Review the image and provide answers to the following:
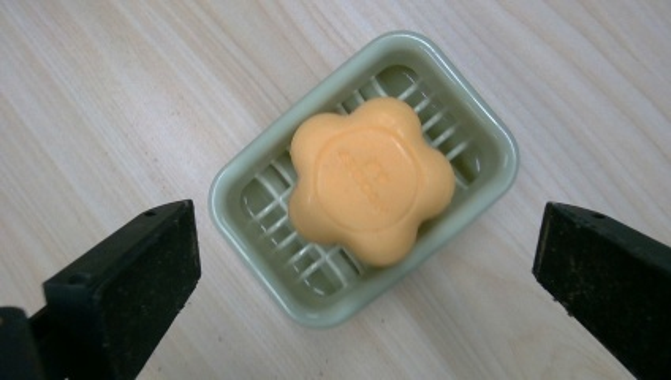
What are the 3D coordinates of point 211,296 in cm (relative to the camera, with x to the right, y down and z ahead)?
(-6.6, 5.7, 18.3)

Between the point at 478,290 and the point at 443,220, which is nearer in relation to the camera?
the point at 443,220

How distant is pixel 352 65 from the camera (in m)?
0.15

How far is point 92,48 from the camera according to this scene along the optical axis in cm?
18.8

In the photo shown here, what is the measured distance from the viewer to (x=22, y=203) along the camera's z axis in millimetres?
193

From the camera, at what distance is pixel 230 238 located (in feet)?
0.49

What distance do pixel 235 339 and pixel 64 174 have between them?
132 millimetres

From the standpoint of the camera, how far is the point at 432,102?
0.16 m

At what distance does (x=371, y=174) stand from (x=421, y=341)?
4.05 inches

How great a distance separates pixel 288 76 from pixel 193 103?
0.175 ft

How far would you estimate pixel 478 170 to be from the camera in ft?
0.51

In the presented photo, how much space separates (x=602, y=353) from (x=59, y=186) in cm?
29.9

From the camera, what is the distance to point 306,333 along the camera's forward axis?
0.589 feet

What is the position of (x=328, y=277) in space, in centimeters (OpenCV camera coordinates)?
(-0.3, 4.1, 16.2)

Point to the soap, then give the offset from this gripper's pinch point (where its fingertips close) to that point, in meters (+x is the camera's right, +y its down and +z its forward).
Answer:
(369,187), offset (0.003, -0.007, 0.010)

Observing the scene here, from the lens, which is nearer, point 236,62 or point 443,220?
point 443,220

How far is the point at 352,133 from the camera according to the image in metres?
0.12
